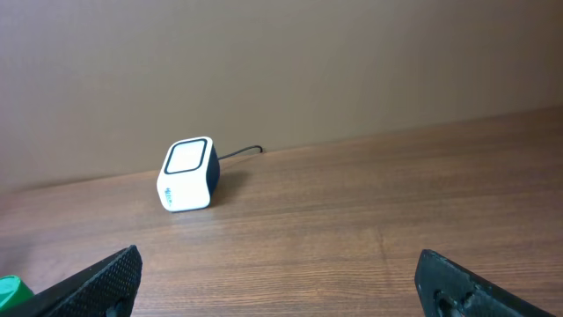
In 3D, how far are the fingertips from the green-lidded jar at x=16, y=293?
Approx. 32.2 cm
